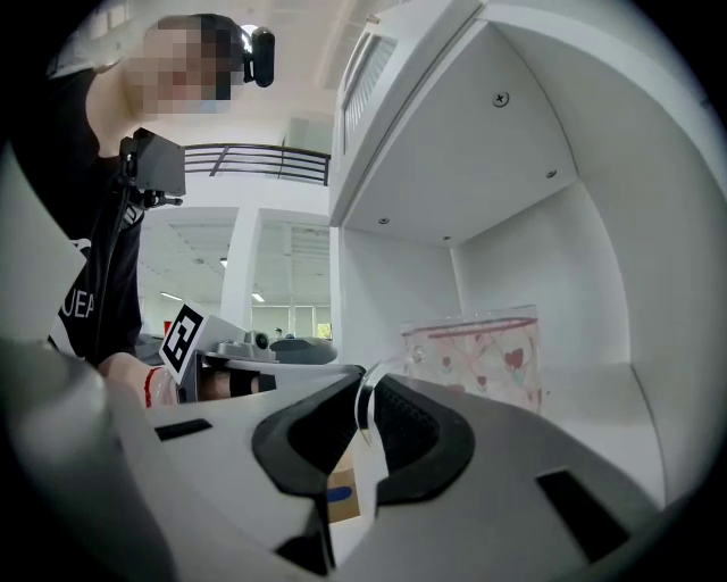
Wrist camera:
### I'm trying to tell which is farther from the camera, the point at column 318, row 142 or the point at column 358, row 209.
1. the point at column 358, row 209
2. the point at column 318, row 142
2

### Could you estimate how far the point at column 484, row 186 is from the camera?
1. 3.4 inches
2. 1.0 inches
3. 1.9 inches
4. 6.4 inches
4

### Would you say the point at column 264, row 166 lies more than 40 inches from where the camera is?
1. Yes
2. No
1

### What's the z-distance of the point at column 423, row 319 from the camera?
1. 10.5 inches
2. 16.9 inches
1

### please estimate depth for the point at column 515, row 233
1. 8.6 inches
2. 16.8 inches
1

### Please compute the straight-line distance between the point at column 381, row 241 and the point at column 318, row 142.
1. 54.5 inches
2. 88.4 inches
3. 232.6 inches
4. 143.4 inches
4

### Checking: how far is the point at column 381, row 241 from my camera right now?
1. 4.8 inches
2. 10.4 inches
2

